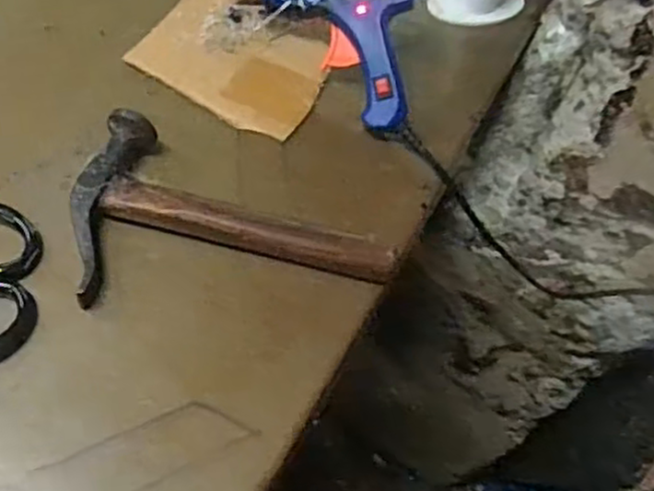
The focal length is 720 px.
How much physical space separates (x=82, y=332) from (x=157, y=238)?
7.1cm

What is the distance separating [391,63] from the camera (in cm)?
46.9

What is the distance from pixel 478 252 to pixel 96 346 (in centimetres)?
39.8

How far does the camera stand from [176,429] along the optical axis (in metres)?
0.364

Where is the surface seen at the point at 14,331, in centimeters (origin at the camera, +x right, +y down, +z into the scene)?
(-16.8, 4.7, 36.5)

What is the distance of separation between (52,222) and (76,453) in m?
0.137

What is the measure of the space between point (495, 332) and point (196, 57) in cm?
41.7

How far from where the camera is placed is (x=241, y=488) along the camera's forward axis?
35.7cm

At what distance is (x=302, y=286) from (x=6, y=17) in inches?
11.59

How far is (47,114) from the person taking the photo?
0.445 metres

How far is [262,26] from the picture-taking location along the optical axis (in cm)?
50.9

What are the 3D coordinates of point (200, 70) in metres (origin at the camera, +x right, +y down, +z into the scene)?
(-0.089, -0.122, 0.486)

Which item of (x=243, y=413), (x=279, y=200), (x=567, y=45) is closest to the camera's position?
(x=243, y=413)

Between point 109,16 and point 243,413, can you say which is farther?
point 109,16

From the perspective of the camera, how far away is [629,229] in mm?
566

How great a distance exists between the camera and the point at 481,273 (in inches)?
27.44

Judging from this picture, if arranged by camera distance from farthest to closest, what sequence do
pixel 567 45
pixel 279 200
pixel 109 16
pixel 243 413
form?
pixel 567 45, pixel 109 16, pixel 279 200, pixel 243 413

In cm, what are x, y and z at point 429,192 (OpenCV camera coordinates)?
(6.0, -3.4, 47.1)

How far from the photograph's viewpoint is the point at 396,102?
46.9cm

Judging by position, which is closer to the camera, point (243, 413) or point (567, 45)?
point (243, 413)

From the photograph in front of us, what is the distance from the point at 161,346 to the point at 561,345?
44.4cm

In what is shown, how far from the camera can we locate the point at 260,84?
490mm
